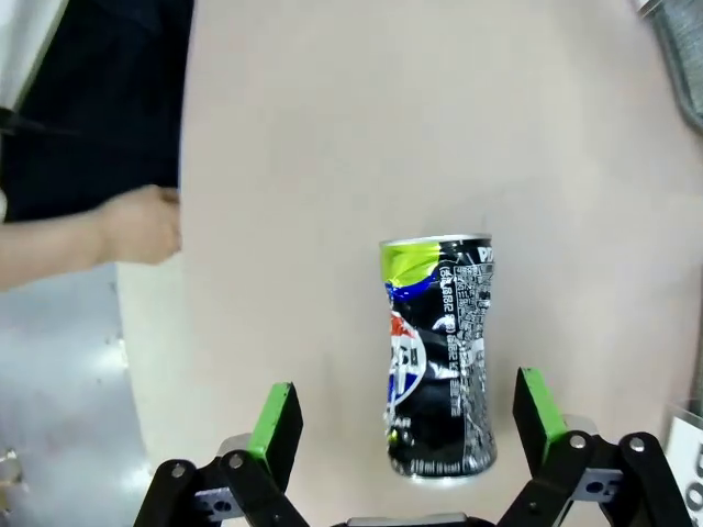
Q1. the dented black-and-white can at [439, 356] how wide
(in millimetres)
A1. About 39 millimetres

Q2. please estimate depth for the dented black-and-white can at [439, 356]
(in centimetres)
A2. About 14.9 centimetres

